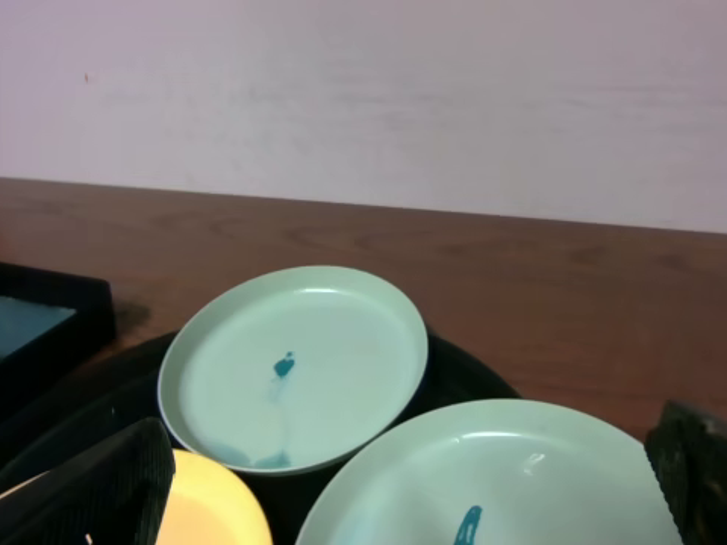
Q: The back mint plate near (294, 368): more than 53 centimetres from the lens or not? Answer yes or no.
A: no
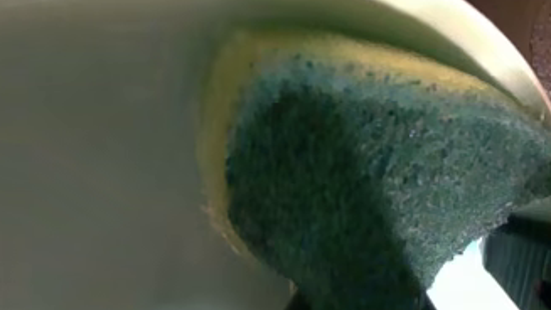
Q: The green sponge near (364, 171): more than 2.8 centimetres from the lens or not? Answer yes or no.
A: yes
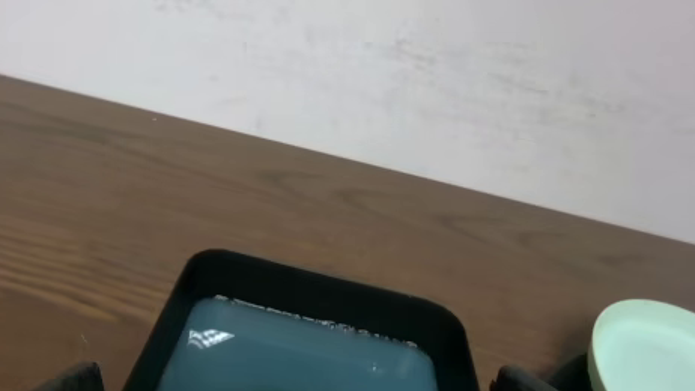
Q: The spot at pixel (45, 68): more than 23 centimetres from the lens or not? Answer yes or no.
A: yes
